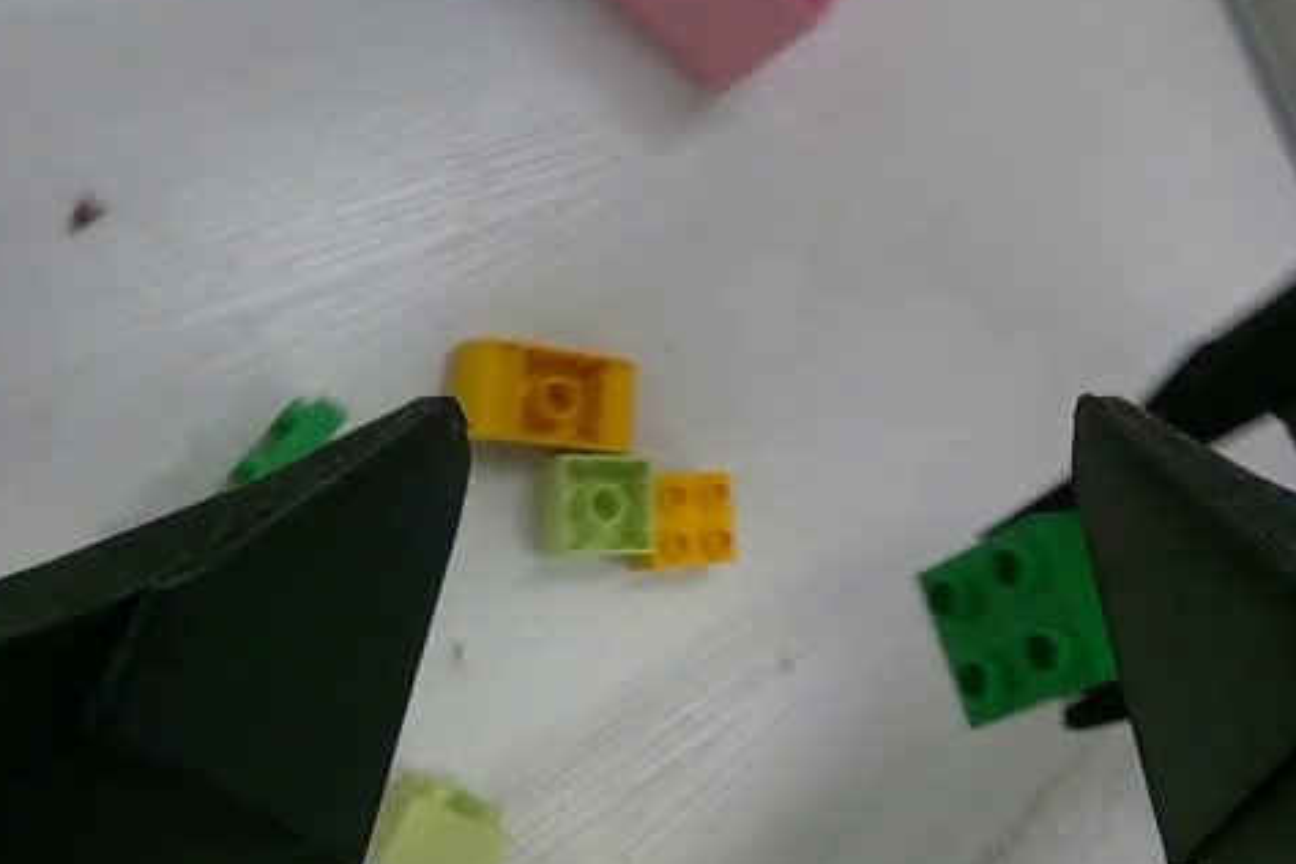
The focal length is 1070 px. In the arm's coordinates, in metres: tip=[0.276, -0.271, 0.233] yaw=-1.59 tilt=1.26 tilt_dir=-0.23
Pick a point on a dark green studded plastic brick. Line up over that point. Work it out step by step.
Dark green studded plastic brick: at (1018, 616)
Going straight down, the gripper lands at: (404, 542)
Error right in the image ≈ 0.073 m
Error up in the image ≈ -0.027 m
Image right, in the arm's axes = (cos(yaw), sin(yaw)) = (cos(-1.59), sin(-1.59)) = (-0.019, -1.000)
Image up, in the arm's axes = (-sin(yaw), cos(yaw)) = (1.000, -0.019)
Move = error right × image right + error up × image up = 0.073 × (-0.019, -1.000) + (-0.027) × (1.000, -0.019) = (-0.028, -0.072) m
Target = tip + move = (0.276, -0.271) + (-0.028, -0.072) = (0.248, -0.343) m
Length of the move = √((-0.028)² + (-0.072)²) = 0.077 m
Lined up before the move (within 0.02 m)? 0.077 ≥ 0.02, so no
